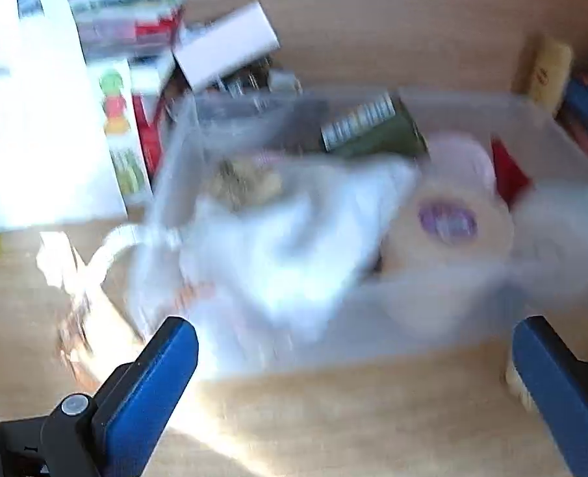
1. which one is more distant pixel (434, 461) or pixel (110, 123)
pixel (110, 123)
2. Depth reading at pixel (58, 195)? [cm] Roughly is fine. Say it as you would aloud.
twenty-six centimetres
3. Where along the depth axis is pixel (450, 204), counting from the camera? [cm] Roughly is fine. Say it as you would aloud.
nineteen centimetres
4. What's the z-distance of pixel (399, 6) from the camera? [cm] Roughly is fine. Say it as you would aloud.
thirty-one centimetres
5. Who is nearer to the camera, pixel (546, 14) or pixel (263, 409)?
pixel (263, 409)
